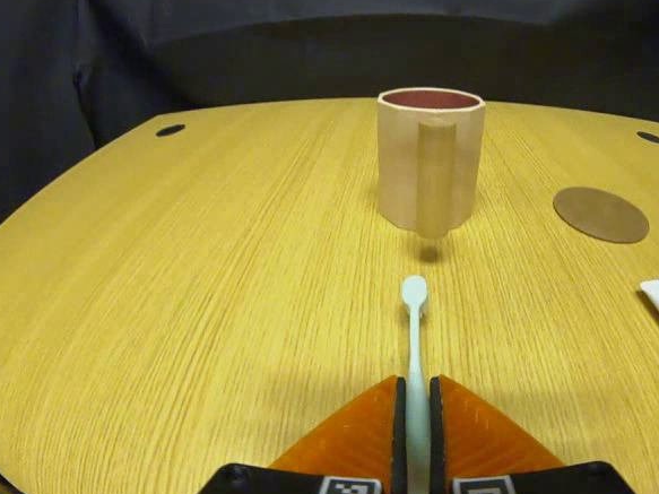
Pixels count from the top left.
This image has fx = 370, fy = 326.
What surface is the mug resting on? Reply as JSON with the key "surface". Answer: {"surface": "wooden table"}
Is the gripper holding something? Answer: Yes, it is.
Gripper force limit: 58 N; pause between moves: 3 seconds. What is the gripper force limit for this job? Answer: The gripper force limit is 58 N.
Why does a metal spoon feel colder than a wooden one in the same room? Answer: Metal conducts heat away from your hand faster than wood does.
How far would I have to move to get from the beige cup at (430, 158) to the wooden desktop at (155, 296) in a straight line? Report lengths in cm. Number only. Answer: 20.3
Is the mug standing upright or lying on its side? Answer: The mug is standing upright.
